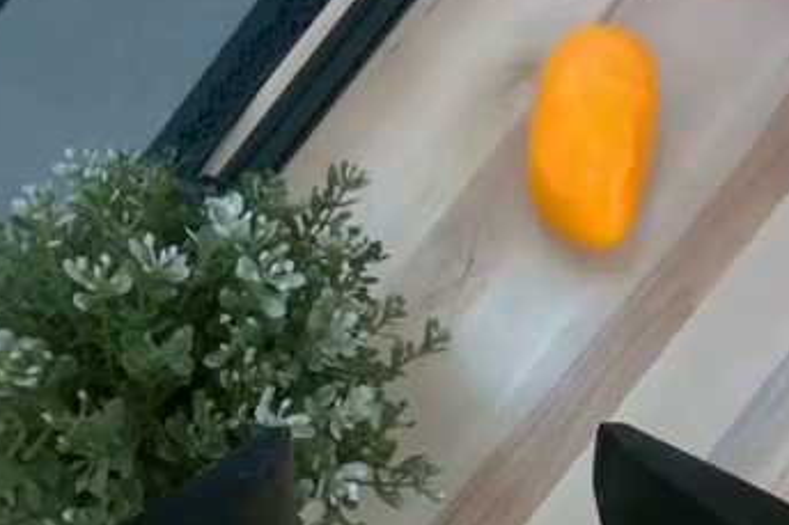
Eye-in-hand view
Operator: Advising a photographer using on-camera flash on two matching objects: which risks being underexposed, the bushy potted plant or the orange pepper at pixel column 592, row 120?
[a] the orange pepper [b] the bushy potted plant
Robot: [a]
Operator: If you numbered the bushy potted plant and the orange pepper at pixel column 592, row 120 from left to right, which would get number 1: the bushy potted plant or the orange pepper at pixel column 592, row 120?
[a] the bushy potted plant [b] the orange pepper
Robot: [a]
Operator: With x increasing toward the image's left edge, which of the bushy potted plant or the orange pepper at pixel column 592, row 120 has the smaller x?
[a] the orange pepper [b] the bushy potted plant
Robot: [a]
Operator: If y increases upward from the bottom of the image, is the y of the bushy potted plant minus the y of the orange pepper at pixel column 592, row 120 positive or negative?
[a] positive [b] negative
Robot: [b]
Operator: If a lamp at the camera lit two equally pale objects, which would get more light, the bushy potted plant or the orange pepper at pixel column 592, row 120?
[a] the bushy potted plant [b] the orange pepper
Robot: [a]
